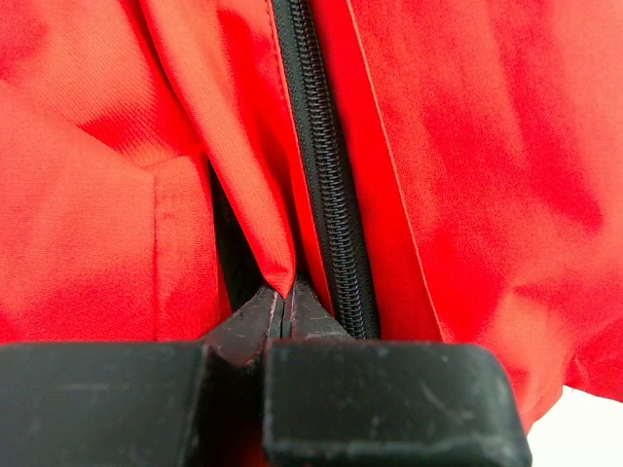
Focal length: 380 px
Query: From the camera, how far is pixel x=215, y=142? Tell me briefly.
Result: Roughly 108 millimetres from the viewpoint.
Query: pixel x=175, y=387 further from lens than pixel x=550, y=258
Return a boolean.
Result: False
Query: What is the distance between pixel x=50, y=59 and pixel x=550, y=258, measured point to point? Answer in a sentence.
Result: It comes to 156 millimetres.
Query: Distance, pixel x=170, y=257 to pixel x=175, y=387? Tell me briefly.
Result: Approximately 77 millimetres.
